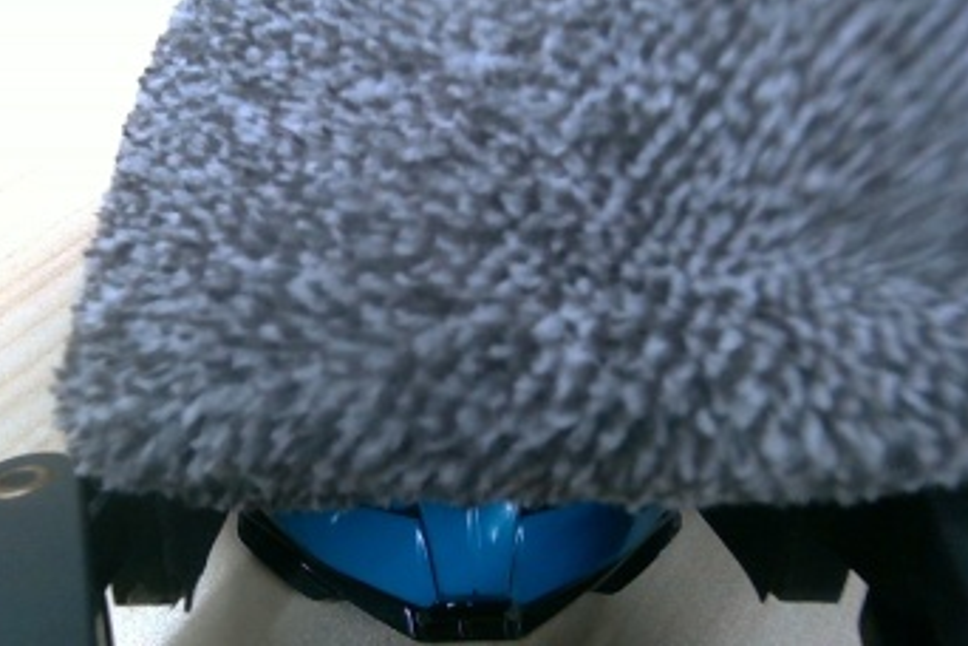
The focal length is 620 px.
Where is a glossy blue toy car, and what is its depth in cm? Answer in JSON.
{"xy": [462, 573], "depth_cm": 7.2}
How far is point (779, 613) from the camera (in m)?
0.088
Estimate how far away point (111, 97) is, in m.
0.146
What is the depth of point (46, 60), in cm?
15.3
